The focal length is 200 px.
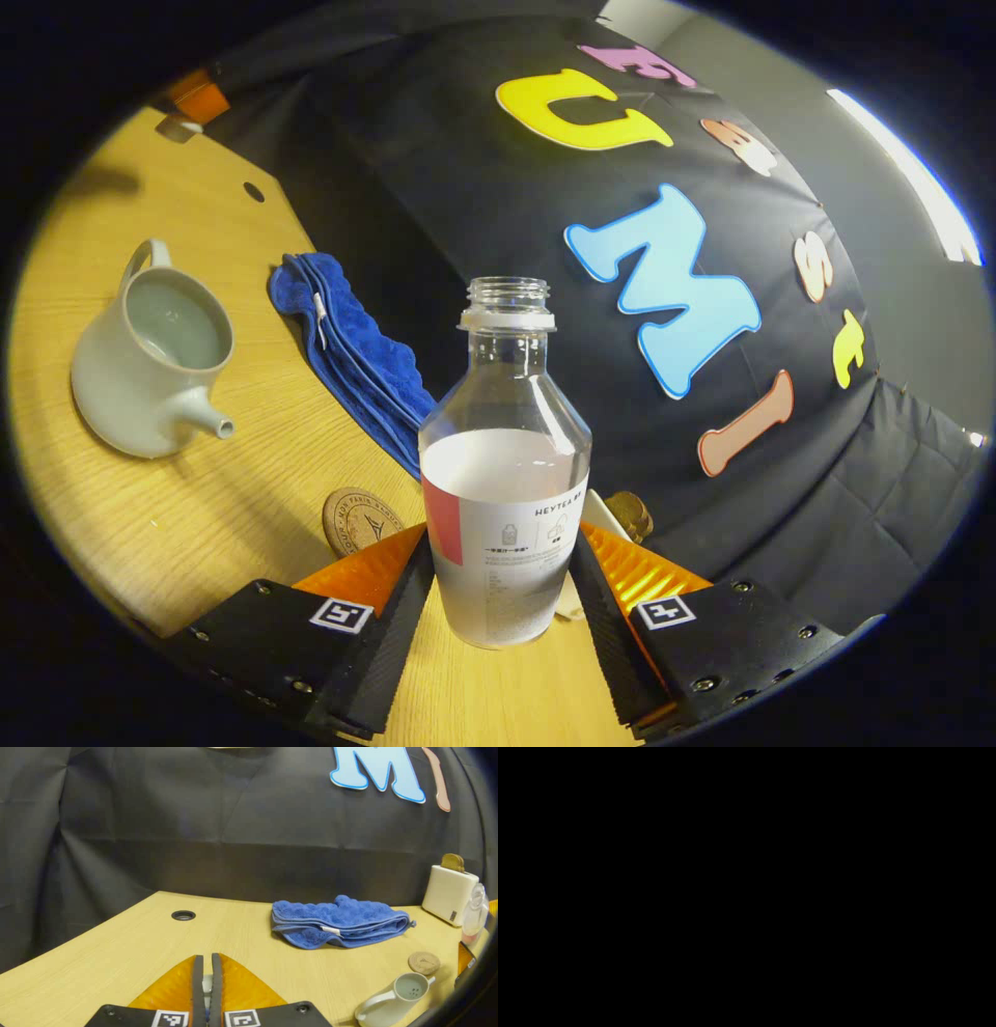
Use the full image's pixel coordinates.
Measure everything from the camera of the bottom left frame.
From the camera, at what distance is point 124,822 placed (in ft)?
1.635

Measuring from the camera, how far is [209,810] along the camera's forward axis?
492 millimetres

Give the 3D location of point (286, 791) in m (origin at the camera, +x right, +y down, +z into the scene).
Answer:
(0.112, -0.278, 0.471)

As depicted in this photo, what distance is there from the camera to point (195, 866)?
22.01 inches

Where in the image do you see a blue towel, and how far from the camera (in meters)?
[336, 922], 0.420 meters

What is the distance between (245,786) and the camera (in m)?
0.470

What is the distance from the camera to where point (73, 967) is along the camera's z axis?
20.3cm

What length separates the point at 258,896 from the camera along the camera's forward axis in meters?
0.587

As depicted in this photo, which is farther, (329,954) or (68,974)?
(329,954)

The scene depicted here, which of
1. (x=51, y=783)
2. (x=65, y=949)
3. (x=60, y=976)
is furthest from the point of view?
(x=51, y=783)

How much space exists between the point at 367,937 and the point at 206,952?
1.118 feet

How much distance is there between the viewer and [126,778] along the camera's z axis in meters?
0.453

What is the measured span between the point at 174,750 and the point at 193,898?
529mm

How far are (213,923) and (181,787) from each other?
42.5 cm

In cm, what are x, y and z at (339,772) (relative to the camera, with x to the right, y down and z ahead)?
(28.1, -34.5, 44.2)

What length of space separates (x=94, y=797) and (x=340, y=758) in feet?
2.636

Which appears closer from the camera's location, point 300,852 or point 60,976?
point 60,976

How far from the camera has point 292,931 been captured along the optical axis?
40.1 cm
